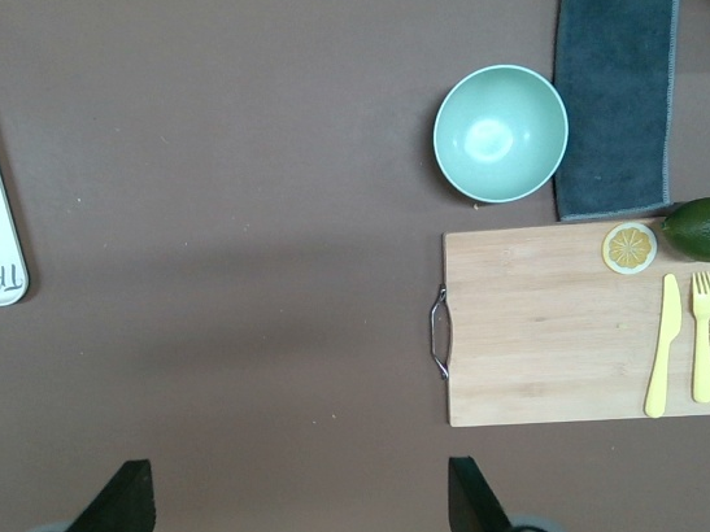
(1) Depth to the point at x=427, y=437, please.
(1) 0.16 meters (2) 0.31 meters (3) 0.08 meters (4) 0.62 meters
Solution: (4) 0.62 meters
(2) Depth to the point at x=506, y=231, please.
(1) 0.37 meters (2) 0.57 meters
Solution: (2) 0.57 meters
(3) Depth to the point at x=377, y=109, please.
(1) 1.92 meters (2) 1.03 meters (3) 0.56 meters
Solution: (3) 0.56 meters
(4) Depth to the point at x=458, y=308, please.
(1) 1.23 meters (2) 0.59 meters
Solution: (2) 0.59 meters
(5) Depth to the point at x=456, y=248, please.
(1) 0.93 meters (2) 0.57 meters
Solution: (2) 0.57 meters
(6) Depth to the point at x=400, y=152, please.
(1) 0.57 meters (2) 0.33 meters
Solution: (1) 0.57 meters
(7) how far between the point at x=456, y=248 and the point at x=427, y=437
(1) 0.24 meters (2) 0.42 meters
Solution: (1) 0.24 meters
